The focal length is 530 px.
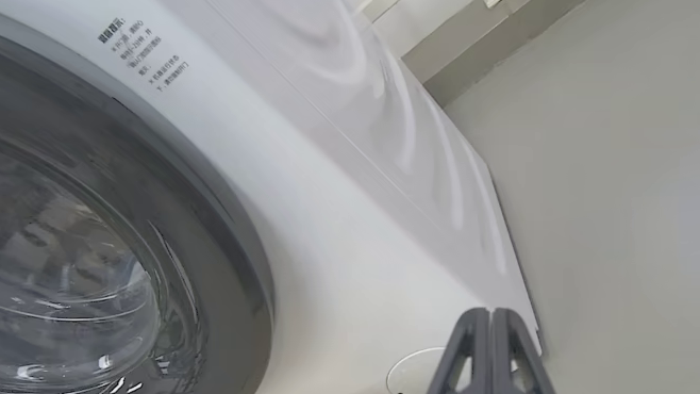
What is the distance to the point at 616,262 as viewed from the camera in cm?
52.5

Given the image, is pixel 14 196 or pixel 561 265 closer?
pixel 14 196

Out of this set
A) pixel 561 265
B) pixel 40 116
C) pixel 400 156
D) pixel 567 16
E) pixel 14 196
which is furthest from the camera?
pixel 567 16

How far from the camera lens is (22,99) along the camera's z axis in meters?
0.345

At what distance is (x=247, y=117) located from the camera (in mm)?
370

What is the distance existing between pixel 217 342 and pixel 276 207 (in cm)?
12.2

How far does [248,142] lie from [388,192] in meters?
0.114

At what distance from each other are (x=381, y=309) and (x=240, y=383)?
5.31 inches

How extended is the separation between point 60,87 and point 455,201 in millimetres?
357

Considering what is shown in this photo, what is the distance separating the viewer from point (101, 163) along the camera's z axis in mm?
367

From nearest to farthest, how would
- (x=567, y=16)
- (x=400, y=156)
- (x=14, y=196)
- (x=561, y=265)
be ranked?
1. (x=14, y=196)
2. (x=400, y=156)
3. (x=561, y=265)
4. (x=567, y=16)

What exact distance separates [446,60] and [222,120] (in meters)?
0.718

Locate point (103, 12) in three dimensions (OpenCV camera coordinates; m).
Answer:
(-0.135, -0.104, 0.341)

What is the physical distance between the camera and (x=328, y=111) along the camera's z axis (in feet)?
1.398

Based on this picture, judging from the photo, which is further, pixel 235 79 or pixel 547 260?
pixel 547 260

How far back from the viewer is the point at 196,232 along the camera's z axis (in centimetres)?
38.4

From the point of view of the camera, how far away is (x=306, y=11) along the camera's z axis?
51.6 cm

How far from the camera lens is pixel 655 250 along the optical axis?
0.495 metres

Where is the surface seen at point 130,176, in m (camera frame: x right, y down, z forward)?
(-0.133, -0.012, 0.367)

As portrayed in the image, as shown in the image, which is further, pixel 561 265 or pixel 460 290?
pixel 561 265

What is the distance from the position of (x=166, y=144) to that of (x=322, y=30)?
220 mm

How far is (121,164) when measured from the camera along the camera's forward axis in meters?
0.364

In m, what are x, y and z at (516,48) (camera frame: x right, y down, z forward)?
(0.323, -0.291, 0.993)
